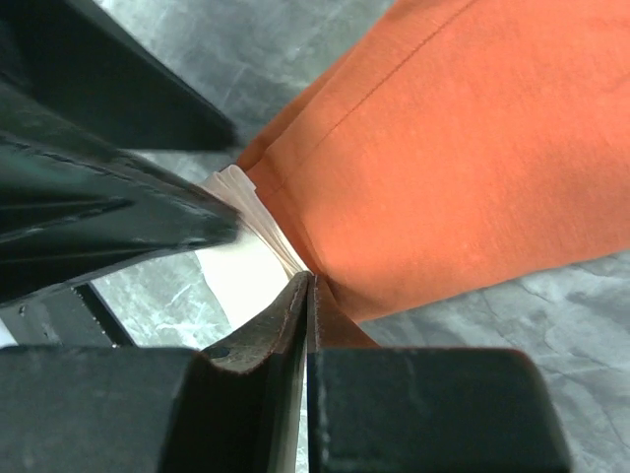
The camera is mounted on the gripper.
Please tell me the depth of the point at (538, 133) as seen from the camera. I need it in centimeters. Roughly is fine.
The estimated depth of the point at (538, 133) from the camera is 10 centimeters.

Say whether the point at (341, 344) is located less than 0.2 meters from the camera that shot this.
Yes.

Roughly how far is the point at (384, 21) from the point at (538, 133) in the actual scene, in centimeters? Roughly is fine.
From the point at (384, 21) to the point at (538, 133) it is 5 centimeters.

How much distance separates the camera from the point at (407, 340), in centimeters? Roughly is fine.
From the lens, the point at (407, 340) is about 14 centimeters away.

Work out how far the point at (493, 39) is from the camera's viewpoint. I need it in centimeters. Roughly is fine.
The distance between the lens and the point at (493, 39) is 10 centimeters.

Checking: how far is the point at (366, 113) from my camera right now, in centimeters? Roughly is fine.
The distance from the camera to the point at (366, 113) is 12 centimeters.

